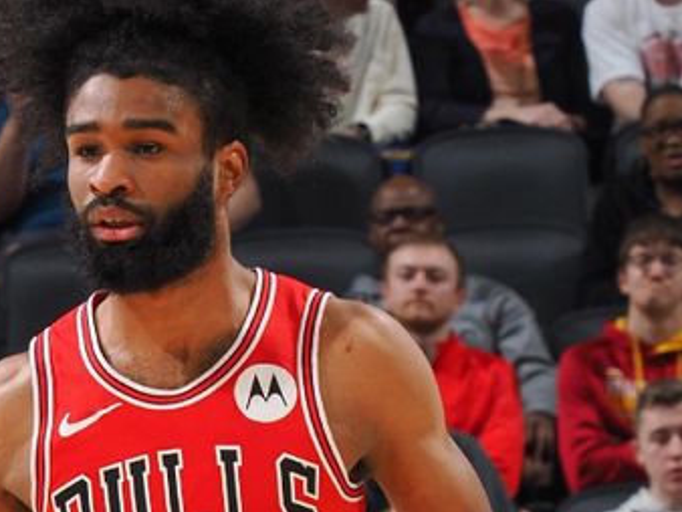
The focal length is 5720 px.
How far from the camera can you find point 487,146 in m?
20.0

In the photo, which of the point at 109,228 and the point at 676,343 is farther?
the point at 676,343

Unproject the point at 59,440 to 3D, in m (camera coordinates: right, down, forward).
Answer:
(-0.43, 0.28, 8.76)

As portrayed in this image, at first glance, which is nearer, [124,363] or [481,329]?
[124,363]

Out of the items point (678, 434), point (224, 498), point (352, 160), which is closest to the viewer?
point (224, 498)

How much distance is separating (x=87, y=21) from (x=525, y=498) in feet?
29.9

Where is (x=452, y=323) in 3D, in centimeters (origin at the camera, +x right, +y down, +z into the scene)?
(35, 21, 1805)

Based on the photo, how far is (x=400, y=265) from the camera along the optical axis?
1712 centimetres

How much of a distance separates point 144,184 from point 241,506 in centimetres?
50

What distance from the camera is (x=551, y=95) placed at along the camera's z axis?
69.7 feet

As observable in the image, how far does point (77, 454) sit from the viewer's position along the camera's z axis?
8708mm

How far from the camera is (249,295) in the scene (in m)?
8.94

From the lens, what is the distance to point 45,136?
9.27m

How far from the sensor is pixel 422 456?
28.8 feet

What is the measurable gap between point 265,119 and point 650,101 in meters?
10.2

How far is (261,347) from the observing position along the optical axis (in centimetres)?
874

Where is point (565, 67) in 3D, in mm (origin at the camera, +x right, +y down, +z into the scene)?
(833, -699, 21246)

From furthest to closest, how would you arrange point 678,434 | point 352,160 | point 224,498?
point 352,160 > point 678,434 > point 224,498

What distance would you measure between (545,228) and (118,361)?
10812 mm

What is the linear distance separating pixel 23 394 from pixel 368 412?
0.57m

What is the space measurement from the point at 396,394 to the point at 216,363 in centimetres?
28

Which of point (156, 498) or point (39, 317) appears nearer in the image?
point (156, 498)

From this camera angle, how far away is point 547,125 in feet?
68.0
